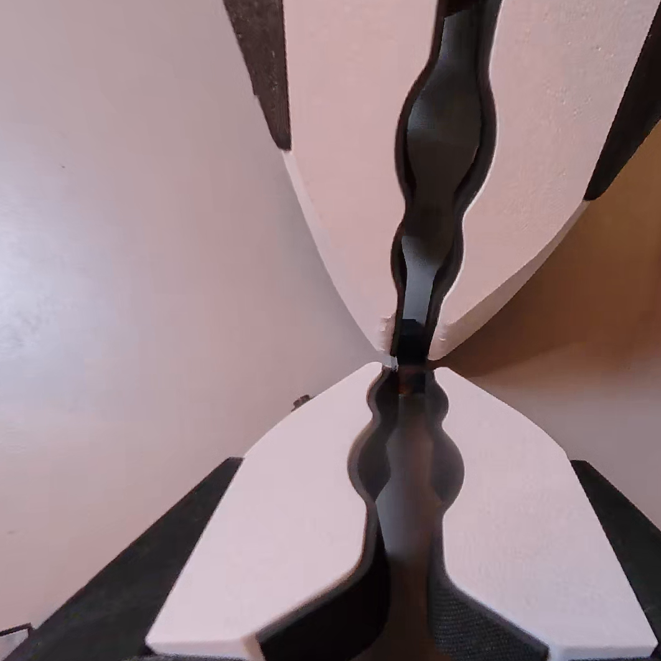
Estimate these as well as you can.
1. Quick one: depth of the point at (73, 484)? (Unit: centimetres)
14.2cm
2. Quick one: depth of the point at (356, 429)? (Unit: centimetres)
10.0cm
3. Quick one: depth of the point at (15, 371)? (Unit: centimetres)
15.1cm
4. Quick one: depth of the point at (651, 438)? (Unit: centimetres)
14.3cm
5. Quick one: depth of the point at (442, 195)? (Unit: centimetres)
16.8cm
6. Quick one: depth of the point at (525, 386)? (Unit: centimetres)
14.9cm
